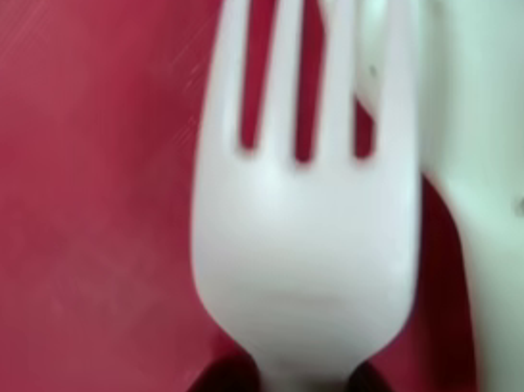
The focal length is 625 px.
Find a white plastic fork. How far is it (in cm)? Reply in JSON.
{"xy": [305, 203], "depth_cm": 7.1}
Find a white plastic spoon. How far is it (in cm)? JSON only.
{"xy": [507, 48], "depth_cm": 6.6}
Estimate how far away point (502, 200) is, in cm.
7.2
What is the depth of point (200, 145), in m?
0.074
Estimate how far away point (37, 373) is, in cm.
9.8
